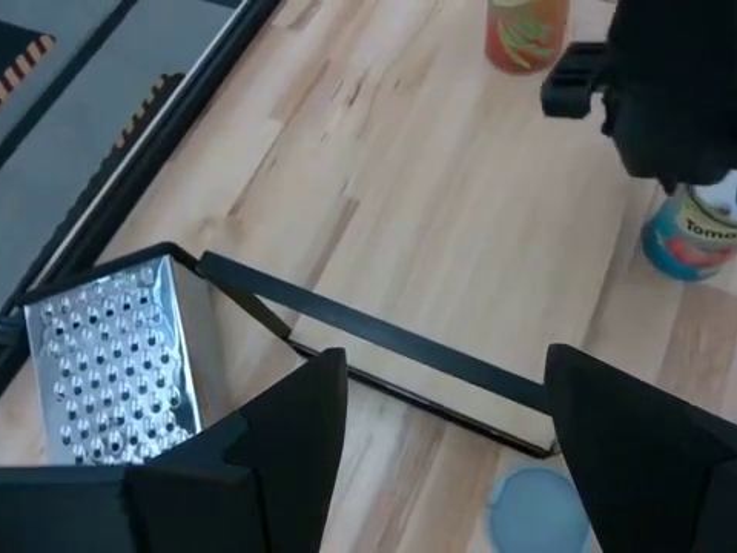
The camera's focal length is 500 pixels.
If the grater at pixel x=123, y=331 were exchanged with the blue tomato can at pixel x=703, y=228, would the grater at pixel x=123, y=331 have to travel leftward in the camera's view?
no
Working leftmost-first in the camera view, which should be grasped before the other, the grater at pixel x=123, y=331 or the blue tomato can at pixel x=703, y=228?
the grater
